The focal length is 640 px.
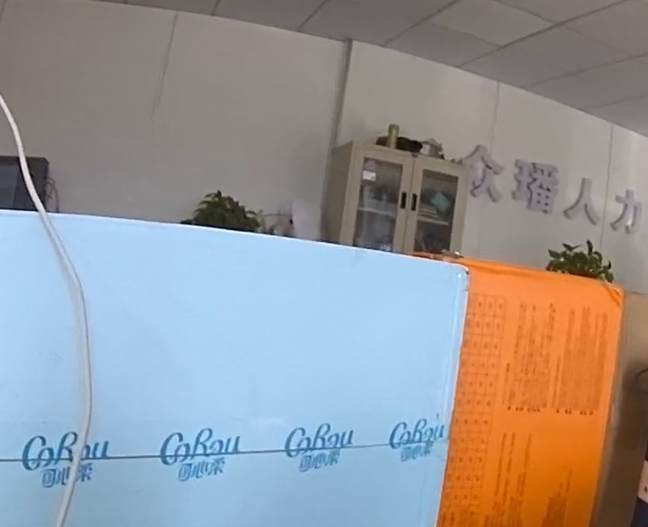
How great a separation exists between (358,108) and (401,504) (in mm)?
3901

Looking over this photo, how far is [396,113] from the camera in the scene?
4.22 meters

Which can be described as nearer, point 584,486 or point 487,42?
point 584,486

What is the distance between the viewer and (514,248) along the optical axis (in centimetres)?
447.9

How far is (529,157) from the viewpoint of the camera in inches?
177.58

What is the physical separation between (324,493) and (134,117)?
372.4 cm

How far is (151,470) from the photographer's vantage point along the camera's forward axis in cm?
35.7

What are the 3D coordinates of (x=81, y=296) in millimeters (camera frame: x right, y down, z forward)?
(-135, 14, 335)

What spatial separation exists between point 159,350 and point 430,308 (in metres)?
0.20

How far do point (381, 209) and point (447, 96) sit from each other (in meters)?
1.08

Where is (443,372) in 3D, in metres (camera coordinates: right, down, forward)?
(0.090, 0.082, 0.469)

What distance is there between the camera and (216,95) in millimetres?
3912

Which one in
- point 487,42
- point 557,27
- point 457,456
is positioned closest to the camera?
point 457,456

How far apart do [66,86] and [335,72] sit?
1.73m

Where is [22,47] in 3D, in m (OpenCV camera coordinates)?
(-1.926, -1.428, 3.566)

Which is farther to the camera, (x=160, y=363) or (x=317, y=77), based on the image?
(x=317, y=77)

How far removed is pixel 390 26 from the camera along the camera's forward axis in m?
3.83

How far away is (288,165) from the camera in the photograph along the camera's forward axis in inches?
158.69

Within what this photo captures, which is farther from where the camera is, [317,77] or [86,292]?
[317,77]

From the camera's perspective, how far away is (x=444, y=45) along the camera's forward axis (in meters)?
3.96

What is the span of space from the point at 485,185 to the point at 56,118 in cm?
291.1

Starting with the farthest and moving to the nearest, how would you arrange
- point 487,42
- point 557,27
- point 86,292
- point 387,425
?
1. point 487,42
2. point 557,27
3. point 387,425
4. point 86,292

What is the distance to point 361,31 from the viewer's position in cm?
397.1
